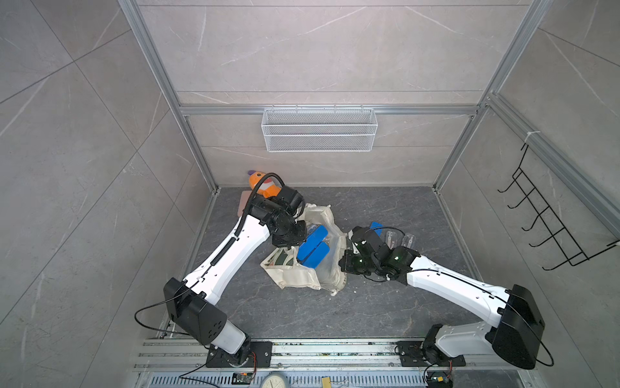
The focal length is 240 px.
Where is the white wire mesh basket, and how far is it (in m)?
(282, 134), 0.954 m
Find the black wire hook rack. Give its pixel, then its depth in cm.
(572, 255), 59.8 cm
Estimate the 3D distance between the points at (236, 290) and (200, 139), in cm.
68.1
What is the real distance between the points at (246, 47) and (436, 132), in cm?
82.8
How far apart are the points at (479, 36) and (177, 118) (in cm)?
111.5
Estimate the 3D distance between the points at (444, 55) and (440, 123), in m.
0.275
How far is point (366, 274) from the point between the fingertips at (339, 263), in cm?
10.7
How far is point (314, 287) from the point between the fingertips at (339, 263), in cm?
12.6
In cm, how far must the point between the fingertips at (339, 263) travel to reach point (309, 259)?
14.5
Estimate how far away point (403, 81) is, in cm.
87.3
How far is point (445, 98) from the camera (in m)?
0.918
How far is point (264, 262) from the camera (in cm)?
89.2
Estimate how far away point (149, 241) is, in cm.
80.0
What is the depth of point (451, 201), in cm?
118.9
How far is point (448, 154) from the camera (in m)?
1.122
